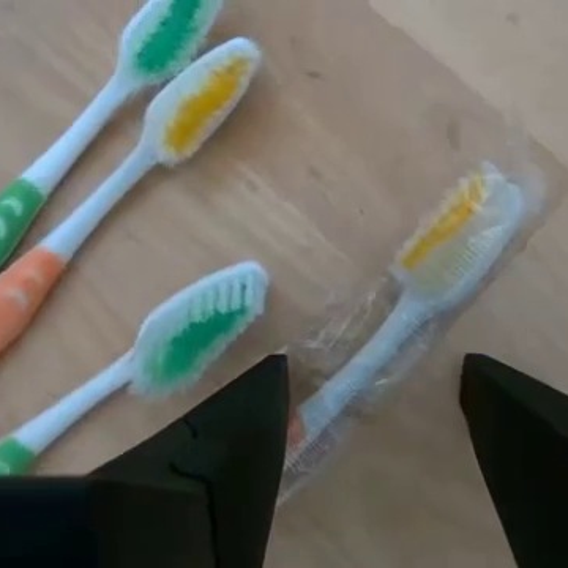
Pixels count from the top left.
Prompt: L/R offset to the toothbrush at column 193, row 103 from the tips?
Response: left: 3.5 cm

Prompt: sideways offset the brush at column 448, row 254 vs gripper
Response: right: 1.2 cm

